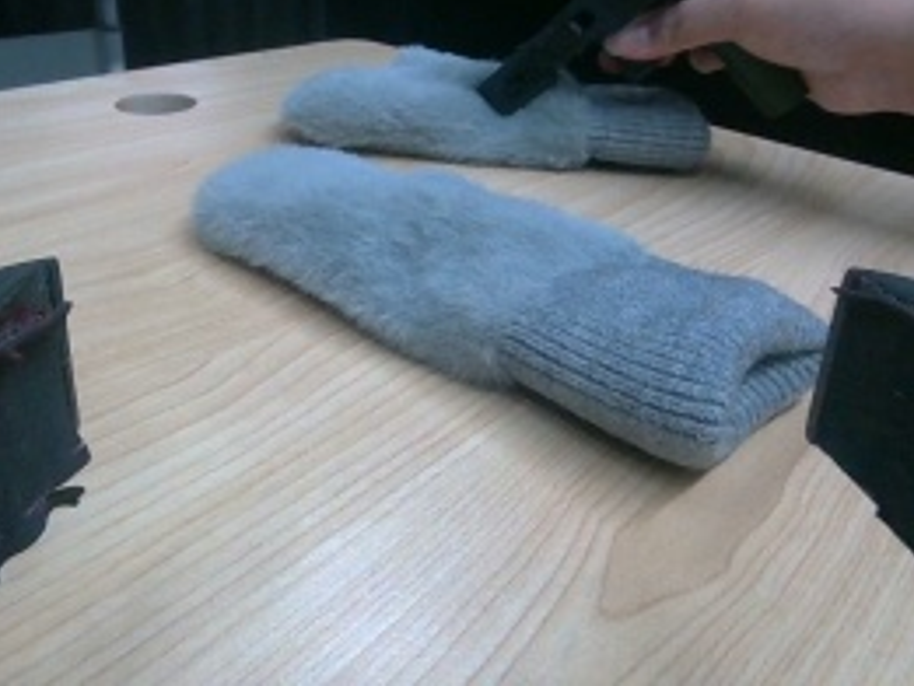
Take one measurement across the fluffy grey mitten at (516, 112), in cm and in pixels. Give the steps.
True size ≈ 21.7 cm
Edge pixels: (297, 88), (708, 133)
Apparent size = √((708 − 297)² + (133 − 88)²) = 413 px
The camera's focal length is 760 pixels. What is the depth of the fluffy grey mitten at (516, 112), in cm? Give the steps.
Distance from the camera = focal length × true size ÷ apparent size = 760 × 21.7 ÷ 413 = 39.9 cm
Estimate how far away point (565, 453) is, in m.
0.200
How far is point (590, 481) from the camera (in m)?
0.192
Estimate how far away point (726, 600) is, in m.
0.160
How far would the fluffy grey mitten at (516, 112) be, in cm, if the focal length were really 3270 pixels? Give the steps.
Distance from the camera = focal length × true size ÷ apparent size = 3270 × 21.7 ÷ 413 = 171.8 cm
